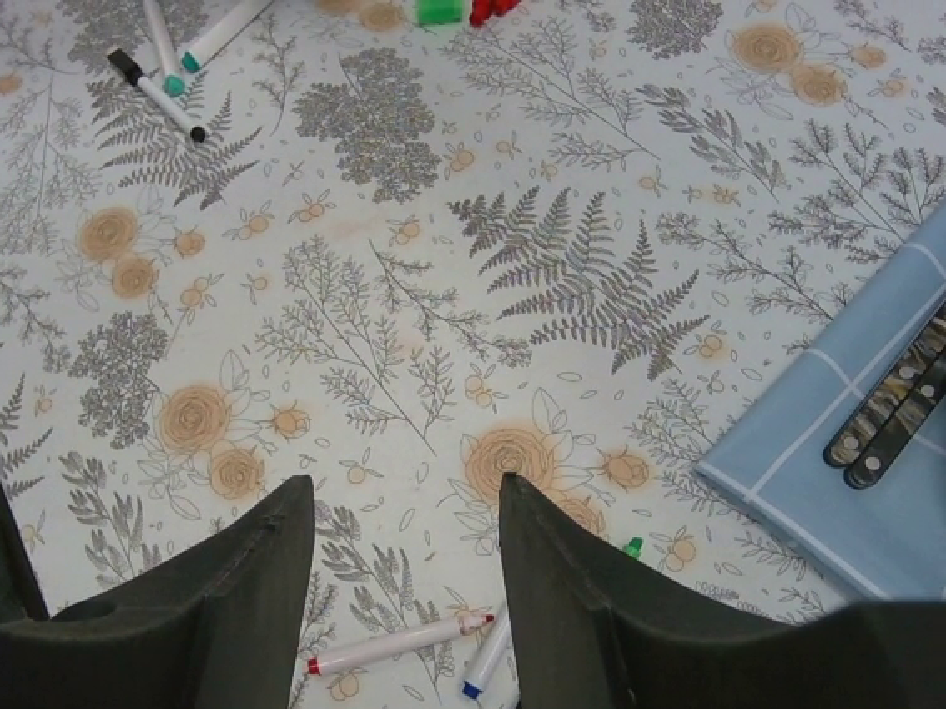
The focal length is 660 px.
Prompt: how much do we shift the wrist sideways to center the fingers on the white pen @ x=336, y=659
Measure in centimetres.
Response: left 3.3 centimetres

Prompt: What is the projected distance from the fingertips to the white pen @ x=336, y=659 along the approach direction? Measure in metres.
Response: 0.021 metres

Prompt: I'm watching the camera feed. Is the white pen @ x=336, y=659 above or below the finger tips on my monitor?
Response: below

